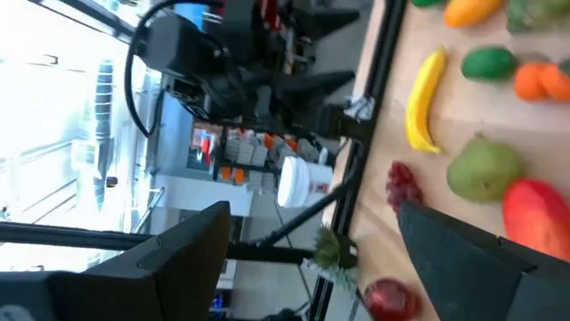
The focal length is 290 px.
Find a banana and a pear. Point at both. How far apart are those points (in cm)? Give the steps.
Banana: pixel (432, 68), depth: about 50.9 cm
Pear: pixel (484, 169), depth: about 34.0 cm
Offset in the image plane: about 17.8 cm
Depth offset = 50.9 - 34.0 = 16.9 cm
Straight-line distance = sqrt(offset in the image plane^2 + depth offset^2) = sqrt(17.8^2 + 16.9^2) = 24.5 cm
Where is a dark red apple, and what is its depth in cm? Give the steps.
Pixel: (390, 301)
Edge pixels: (364, 299), (419, 299)
Size in the image = 419 - 364 = 55 px
Actual size: about 8.8 cm
Distance from the camera = focal length * actual size / size in the image = 290 * 8.8 / 55 = 46.4 cm
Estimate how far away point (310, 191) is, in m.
2.44
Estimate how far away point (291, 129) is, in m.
0.33
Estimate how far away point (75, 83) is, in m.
3.35
